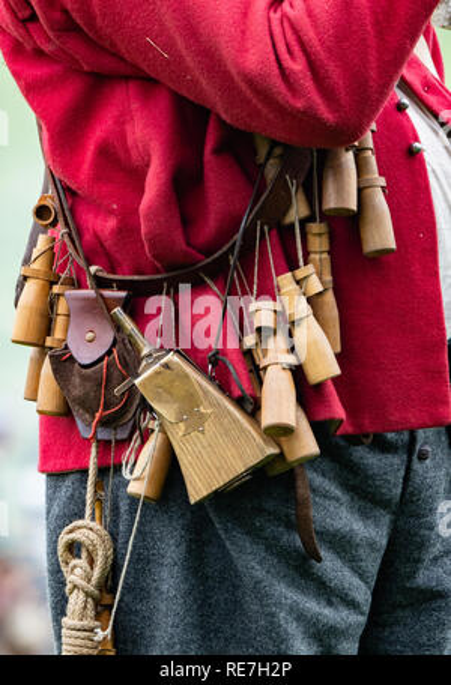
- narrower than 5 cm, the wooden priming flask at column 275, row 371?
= Yes
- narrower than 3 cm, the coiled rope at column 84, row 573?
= No
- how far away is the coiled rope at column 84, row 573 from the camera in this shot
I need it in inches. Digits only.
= 54.0
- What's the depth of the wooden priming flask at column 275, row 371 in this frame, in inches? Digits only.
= 52.7
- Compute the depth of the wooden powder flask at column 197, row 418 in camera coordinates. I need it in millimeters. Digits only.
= 1337
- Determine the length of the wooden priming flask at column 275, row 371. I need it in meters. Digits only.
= 0.125
